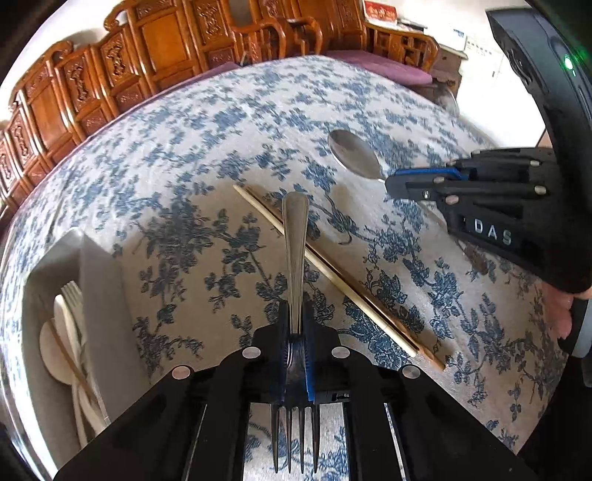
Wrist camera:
distance between the surface at (318, 378) and the surface at (384, 146) = 23.6 centimetres
farther item, the surface at (442, 195) vs the surface at (242, 214) = the surface at (242, 214)
the surface at (377, 376) camera depth = 6.4 centimetres
true distance the surface at (207, 350) to the surface at (442, 195) = 16.5 centimetres
farther target (the surface at (207, 350), the surface at (384, 146)) = the surface at (384, 146)
the surface at (318, 378) depth estimate = 6.9 centimetres
